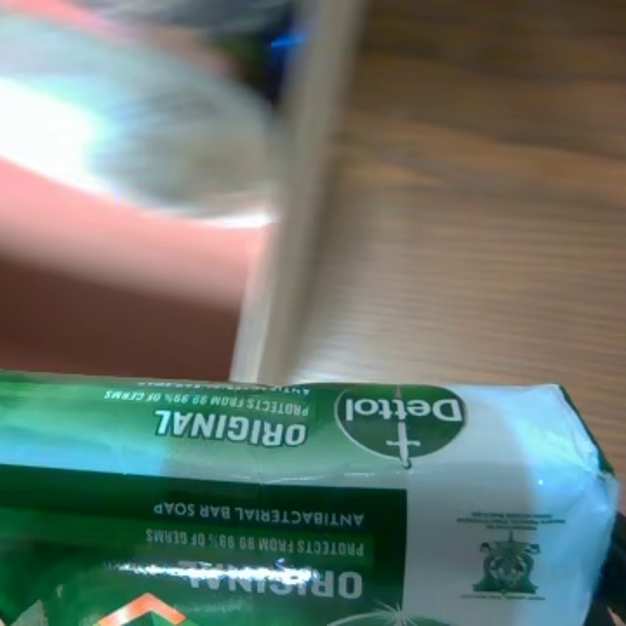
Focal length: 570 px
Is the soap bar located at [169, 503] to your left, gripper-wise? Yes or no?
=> yes
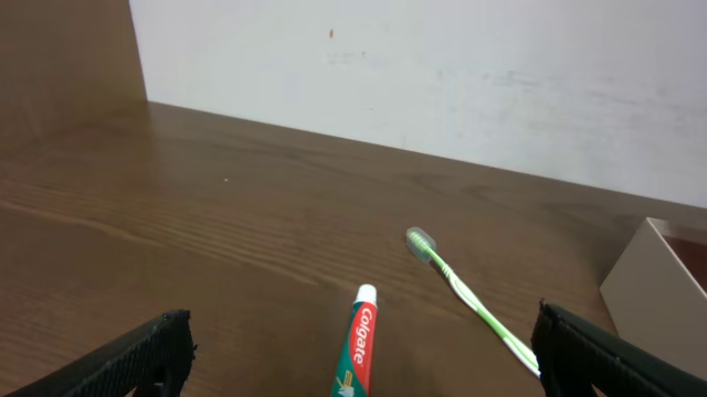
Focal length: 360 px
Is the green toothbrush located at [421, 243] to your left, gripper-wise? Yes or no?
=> no
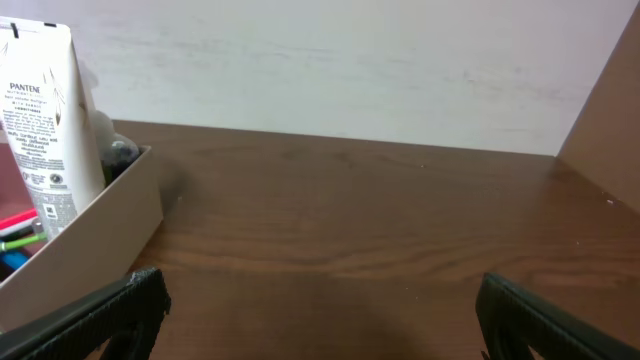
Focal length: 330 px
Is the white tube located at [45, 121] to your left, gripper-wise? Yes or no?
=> yes
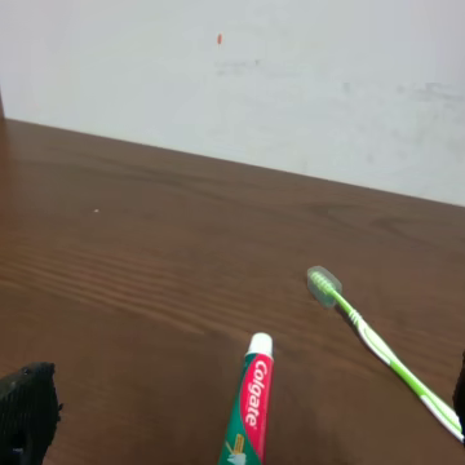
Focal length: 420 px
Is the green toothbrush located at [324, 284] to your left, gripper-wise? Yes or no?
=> no
